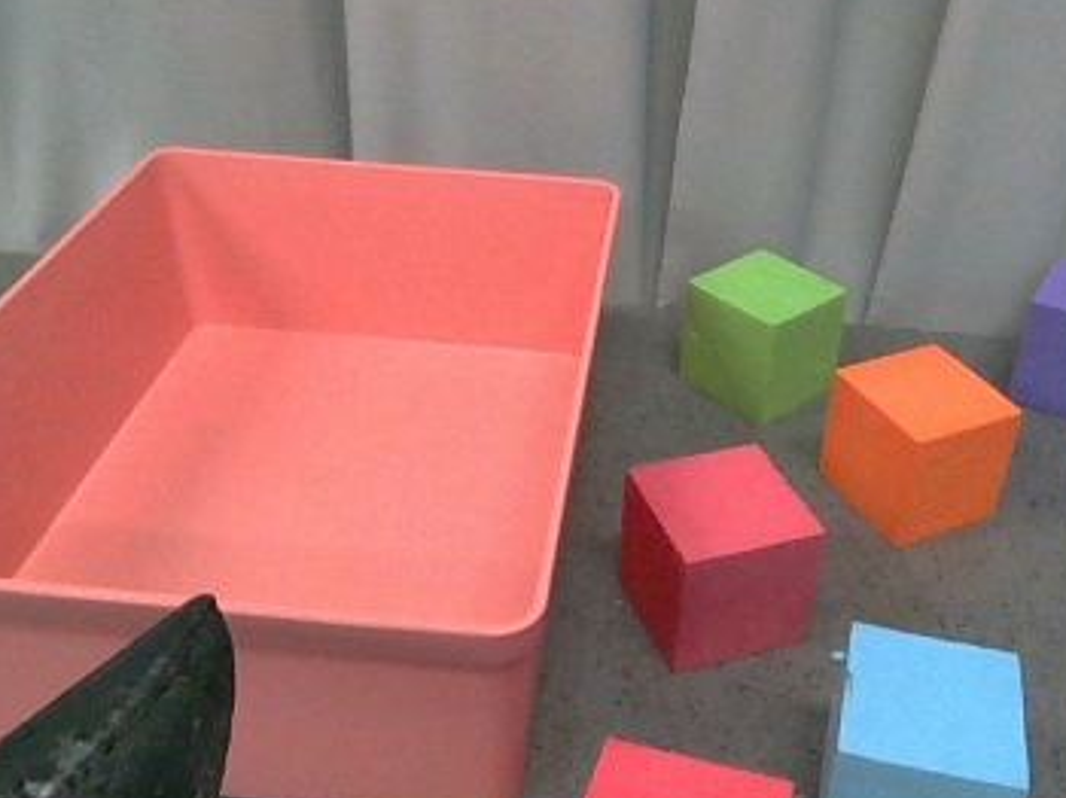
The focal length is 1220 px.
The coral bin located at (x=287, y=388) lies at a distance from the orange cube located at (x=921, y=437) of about 0.326 m.
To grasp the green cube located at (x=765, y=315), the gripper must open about 0.085 m.
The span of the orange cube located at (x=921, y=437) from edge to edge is 0.085 m.
